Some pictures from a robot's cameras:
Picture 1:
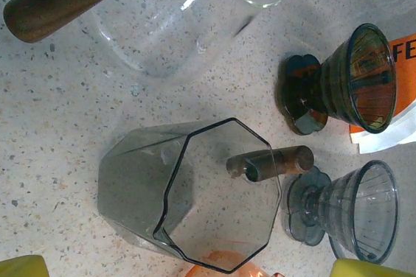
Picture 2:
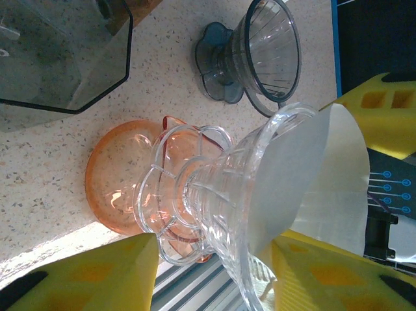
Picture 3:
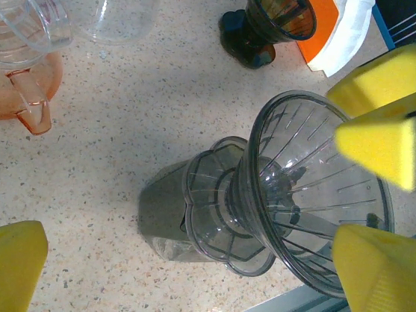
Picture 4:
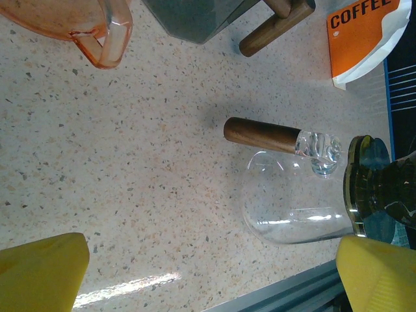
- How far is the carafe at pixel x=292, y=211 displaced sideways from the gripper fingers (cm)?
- Right 10.6 centimetres.
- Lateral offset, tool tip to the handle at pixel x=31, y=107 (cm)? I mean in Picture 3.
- Left 10.4 centimetres.
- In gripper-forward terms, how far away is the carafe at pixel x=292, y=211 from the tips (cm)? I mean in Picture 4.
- Approximately 19.5 centimetres.
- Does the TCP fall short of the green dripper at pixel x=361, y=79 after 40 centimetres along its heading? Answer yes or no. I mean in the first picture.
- No.
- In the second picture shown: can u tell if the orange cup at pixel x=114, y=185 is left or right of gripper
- Left.
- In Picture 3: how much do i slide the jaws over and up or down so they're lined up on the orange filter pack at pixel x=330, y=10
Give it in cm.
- Right 20.6 centimetres; up 4.1 centimetres.
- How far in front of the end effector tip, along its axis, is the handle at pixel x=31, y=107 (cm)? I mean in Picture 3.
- Approximately 10.8 centimetres.
